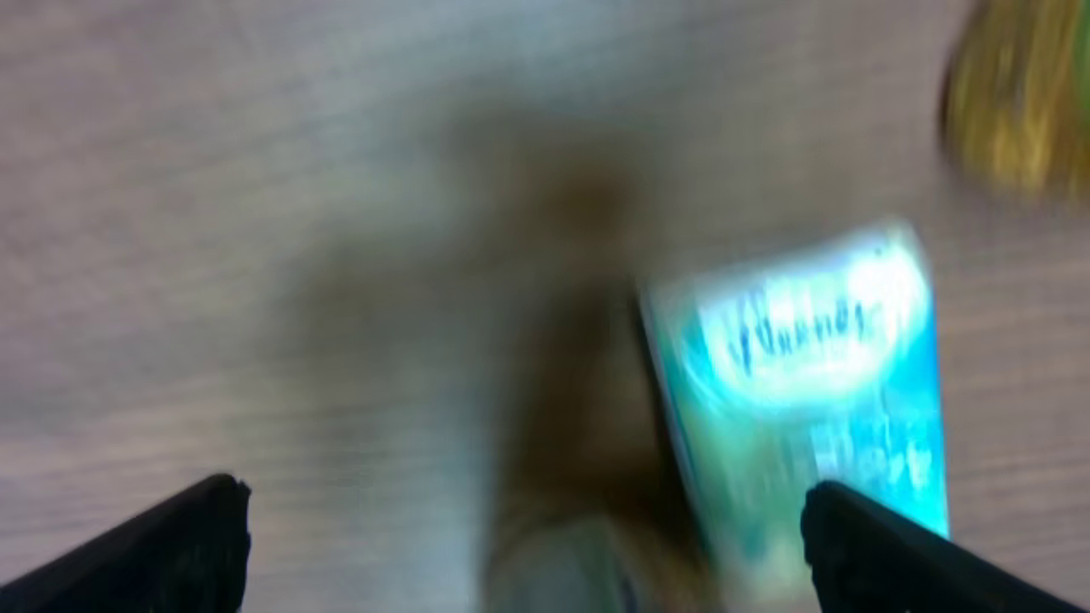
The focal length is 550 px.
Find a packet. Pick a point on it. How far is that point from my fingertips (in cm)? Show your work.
Where the fingertips would meet: pixel (539, 506), depth: about 9.5 cm
Packet: pixel (792, 338), depth: about 10.9 cm
Forward = object depth - fingertip depth = 10.9 - 9.5 = 1.4 cm
Right of the fingertips: about 5.0 cm
Down from the fingertips: about -2.8 cm
Straight-line distance = sqrt(forward^2 + right^2 + down^2) = sqrt(1.4^2 + 5.0^2 + (-2.8)^2) = 5.9 cm
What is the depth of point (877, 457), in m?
0.116
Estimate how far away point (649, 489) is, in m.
0.146
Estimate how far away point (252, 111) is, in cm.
11.9
